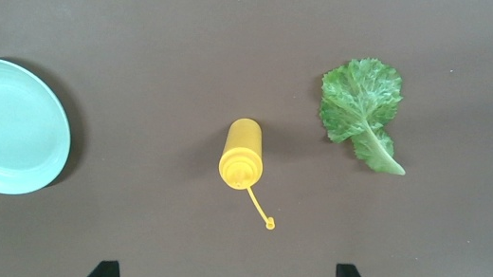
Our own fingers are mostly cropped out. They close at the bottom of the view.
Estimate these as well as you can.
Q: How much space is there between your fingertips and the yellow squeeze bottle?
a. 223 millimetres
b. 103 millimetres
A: a
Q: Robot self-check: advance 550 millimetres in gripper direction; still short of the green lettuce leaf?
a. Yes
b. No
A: b
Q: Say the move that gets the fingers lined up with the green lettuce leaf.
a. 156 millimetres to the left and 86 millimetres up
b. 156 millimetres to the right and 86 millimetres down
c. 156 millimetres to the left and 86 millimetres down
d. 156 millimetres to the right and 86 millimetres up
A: d
